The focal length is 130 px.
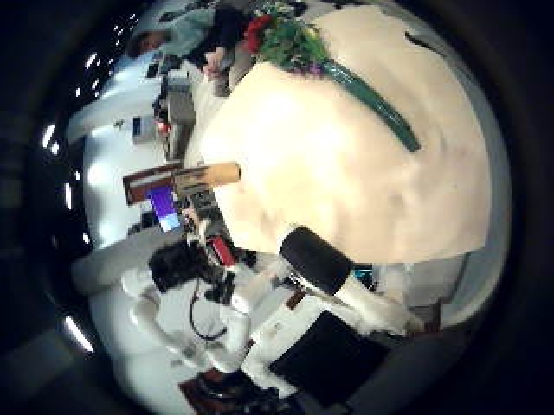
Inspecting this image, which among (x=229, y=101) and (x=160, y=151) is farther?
(x=160, y=151)

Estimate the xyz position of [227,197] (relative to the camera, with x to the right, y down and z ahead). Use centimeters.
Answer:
(-25.9, -3.6, 71.9)

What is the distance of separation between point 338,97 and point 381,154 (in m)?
0.171

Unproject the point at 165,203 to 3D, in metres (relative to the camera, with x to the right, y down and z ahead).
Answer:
(-1.595, -0.017, 1.585)

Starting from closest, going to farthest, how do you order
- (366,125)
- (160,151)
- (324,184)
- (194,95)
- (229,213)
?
(366,125) < (324,184) < (229,213) < (194,95) < (160,151)

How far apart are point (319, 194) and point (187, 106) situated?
3.166 metres

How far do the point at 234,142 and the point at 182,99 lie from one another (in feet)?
9.477

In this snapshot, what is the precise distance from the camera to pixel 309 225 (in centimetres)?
41.9

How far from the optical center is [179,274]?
0.743ft

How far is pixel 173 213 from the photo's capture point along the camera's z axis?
175.3cm

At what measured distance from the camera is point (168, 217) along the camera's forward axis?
168.8 cm

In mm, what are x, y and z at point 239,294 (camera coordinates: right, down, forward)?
(-119, 324, 400)

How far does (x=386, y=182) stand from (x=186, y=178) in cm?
59.3

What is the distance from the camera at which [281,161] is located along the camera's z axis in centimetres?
41.4

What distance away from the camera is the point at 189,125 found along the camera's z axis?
2.281 m

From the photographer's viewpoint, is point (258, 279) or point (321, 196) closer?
point (321, 196)

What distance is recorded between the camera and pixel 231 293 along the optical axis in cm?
28.8

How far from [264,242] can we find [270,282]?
195 millimetres

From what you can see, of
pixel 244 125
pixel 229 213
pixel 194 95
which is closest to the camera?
pixel 244 125

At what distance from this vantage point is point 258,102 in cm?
38.7

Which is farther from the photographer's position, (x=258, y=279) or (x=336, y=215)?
(x=258, y=279)

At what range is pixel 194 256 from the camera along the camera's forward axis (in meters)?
0.267

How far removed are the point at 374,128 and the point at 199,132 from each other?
2802mm
